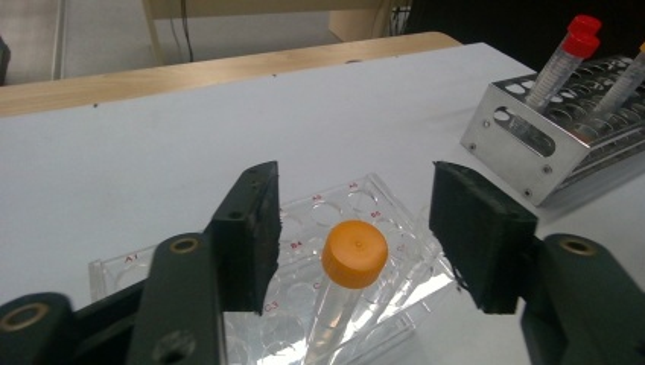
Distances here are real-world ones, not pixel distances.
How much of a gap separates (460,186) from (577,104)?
293 millimetres

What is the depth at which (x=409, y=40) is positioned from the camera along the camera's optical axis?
23.51 inches

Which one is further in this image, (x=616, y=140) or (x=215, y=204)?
(x=616, y=140)

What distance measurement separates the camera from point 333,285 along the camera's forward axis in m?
0.113

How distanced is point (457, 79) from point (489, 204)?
0.442 m

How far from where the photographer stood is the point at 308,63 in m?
0.491

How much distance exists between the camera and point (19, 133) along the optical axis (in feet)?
0.965

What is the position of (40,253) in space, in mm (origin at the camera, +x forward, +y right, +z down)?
(218, -187, 48)

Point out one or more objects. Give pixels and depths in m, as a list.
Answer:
- orange-capped tube [350, 263]: 0.103 m

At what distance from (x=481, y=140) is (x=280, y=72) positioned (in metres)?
0.279

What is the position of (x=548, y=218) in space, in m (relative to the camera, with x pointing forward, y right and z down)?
(0.294, 0.205, 0.033)

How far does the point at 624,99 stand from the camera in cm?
30.6

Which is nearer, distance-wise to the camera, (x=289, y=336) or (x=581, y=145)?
(x=289, y=336)

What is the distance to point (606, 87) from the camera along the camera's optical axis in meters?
0.326

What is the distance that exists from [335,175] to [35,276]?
226 mm

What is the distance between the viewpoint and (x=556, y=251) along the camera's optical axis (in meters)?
0.064

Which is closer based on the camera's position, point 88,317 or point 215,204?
point 88,317

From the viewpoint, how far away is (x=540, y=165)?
0.939ft
